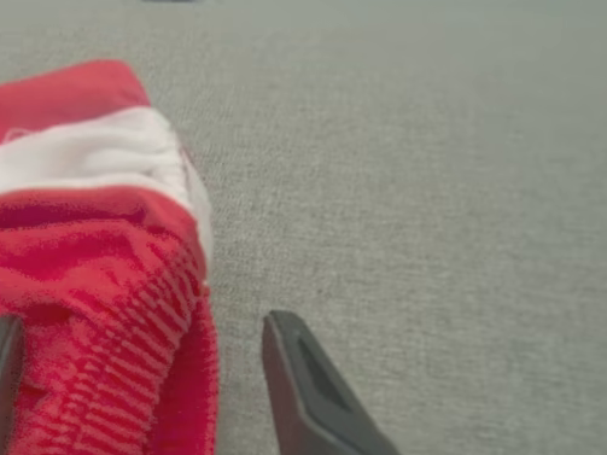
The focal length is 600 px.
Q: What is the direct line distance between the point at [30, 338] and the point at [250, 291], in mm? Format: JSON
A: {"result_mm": 73}
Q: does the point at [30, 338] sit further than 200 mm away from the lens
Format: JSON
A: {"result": false}
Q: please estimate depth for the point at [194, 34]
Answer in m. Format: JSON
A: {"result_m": 0.266}
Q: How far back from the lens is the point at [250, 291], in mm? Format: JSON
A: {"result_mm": 158}
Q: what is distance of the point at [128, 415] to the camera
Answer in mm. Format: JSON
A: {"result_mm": 94}
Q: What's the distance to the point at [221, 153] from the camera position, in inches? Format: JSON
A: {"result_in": 7.9}
